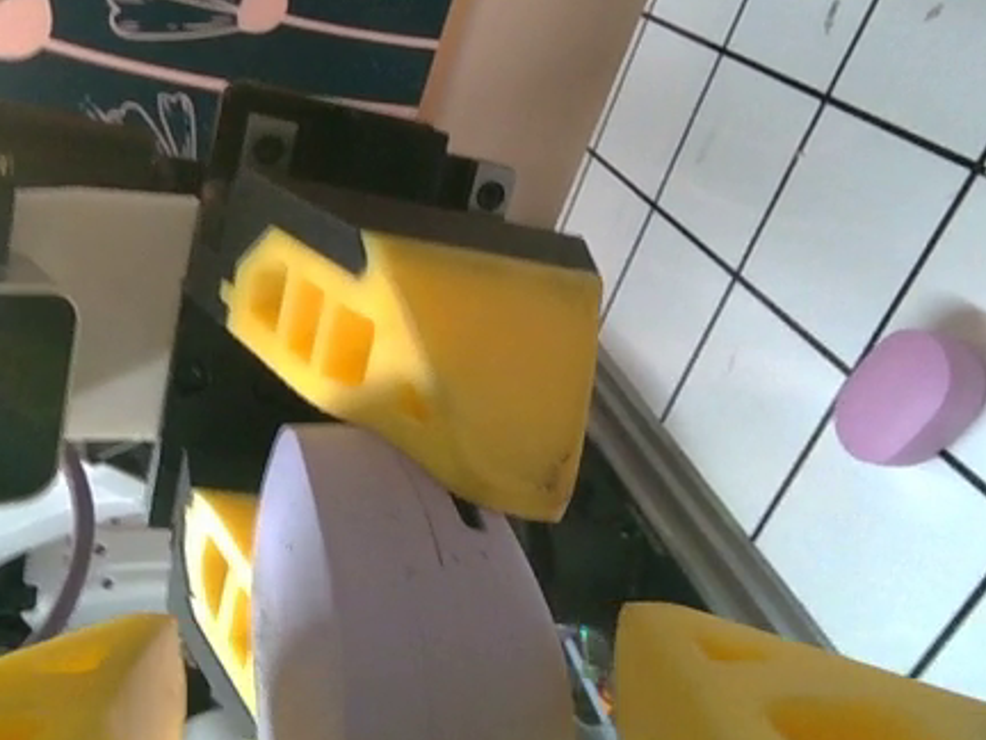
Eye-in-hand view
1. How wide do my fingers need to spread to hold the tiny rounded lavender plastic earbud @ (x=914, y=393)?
6.1 cm
